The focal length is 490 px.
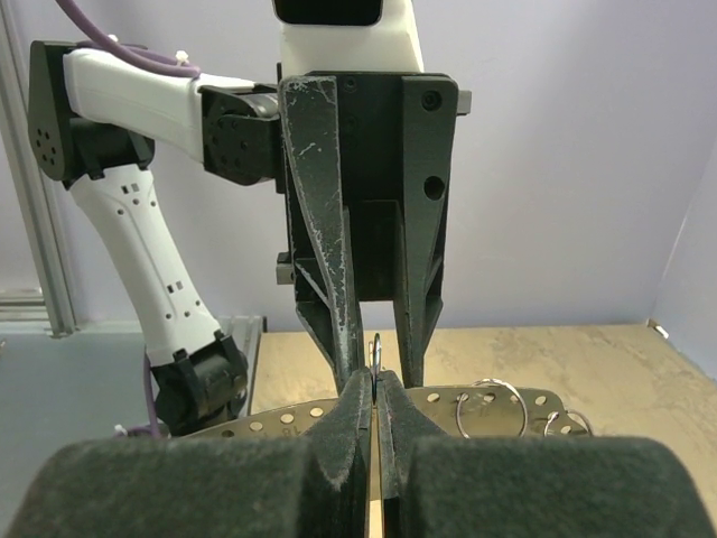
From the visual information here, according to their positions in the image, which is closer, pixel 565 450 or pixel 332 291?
pixel 565 450

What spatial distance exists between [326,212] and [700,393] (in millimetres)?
778

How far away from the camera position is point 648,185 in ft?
2.63

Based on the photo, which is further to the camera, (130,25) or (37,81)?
(130,25)

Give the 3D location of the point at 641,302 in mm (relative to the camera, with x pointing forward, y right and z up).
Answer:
(910, 548, -64)

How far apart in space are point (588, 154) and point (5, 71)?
2.720 feet

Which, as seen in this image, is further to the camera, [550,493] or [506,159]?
[506,159]

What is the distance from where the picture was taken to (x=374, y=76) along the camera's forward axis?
188 mm

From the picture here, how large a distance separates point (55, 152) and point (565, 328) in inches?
31.45

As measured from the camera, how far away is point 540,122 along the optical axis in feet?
2.42

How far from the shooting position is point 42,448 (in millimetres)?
568

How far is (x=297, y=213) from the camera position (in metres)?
0.21

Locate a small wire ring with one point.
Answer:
(375, 348)

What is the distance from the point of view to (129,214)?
475 millimetres

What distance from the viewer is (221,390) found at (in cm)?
50.5

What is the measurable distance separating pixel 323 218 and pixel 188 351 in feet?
1.19

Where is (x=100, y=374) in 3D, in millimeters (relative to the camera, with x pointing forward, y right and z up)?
(691, -360, -148)

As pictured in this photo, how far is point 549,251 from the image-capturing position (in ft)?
2.75
